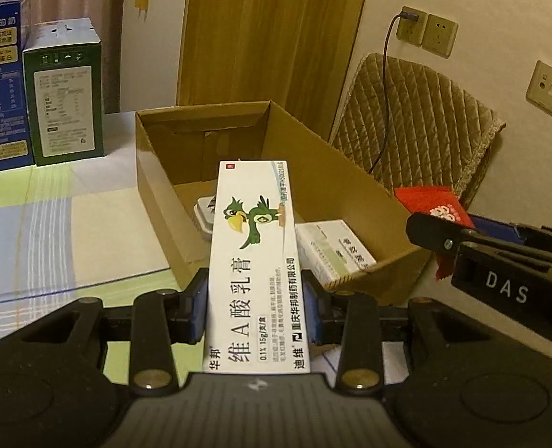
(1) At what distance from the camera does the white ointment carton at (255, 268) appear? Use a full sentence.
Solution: Looking through the camera, the white ointment carton at (255, 268) is about 14.5 cm away.
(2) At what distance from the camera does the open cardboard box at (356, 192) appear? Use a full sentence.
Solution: Looking through the camera, the open cardboard box at (356, 192) is about 41.5 cm away.
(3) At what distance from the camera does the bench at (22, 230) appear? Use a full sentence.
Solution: Looking through the camera, the bench at (22, 230) is about 38.9 cm away.
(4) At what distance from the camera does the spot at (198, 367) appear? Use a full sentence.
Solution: Looking through the camera, the spot at (198, 367) is about 31.5 cm away.
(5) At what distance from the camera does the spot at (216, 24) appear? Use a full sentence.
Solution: Looking through the camera, the spot at (216, 24) is about 67.3 cm away.
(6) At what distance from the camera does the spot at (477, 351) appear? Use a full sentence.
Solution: Looking through the camera, the spot at (477, 351) is about 6.6 cm away.
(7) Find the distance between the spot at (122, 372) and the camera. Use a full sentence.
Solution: The picture puts the spot at (122, 372) at a depth of 29.4 cm.
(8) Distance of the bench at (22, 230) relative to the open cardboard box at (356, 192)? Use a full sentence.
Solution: The distance separating the open cardboard box at (356, 192) and the bench at (22, 230) is roughly 43.6 cm.
